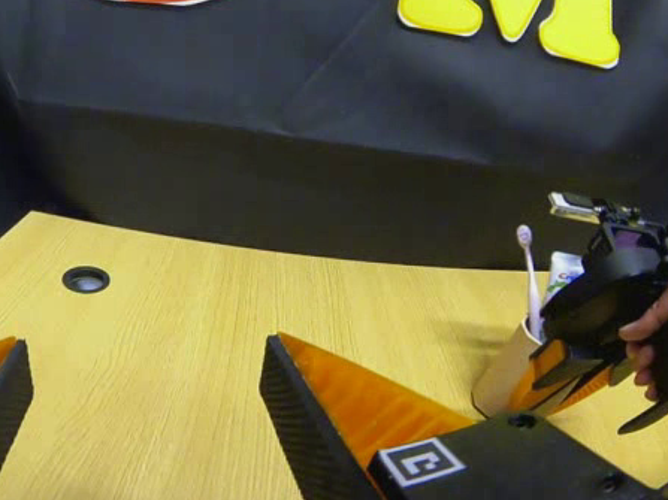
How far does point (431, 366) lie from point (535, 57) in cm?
46.6

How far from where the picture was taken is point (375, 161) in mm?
619

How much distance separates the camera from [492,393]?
449 mm

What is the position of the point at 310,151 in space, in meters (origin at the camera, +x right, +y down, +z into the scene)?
(-0.028, -0.140, 0.595)

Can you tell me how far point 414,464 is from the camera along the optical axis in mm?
89

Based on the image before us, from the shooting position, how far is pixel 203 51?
0.50 meters

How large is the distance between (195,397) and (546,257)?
625mm

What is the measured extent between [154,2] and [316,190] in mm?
340

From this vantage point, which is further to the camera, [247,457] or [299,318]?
[299,318]

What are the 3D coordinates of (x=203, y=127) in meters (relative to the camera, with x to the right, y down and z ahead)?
(-0.156, -0.170, 0.550)

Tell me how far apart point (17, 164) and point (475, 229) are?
0.67 metres

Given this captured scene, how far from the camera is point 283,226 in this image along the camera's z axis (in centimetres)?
64.9

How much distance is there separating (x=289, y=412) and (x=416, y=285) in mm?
562

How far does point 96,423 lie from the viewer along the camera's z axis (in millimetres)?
326

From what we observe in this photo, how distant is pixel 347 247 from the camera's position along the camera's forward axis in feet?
2.25

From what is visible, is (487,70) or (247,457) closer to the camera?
(247,457)

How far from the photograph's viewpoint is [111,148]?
540 mm

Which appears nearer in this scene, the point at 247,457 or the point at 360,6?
the point at 247,457

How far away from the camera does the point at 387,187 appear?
25.34 inches

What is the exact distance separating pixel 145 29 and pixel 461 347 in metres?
0.57

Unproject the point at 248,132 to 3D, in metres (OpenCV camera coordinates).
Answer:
(-0.102, -0.165, 0.566)
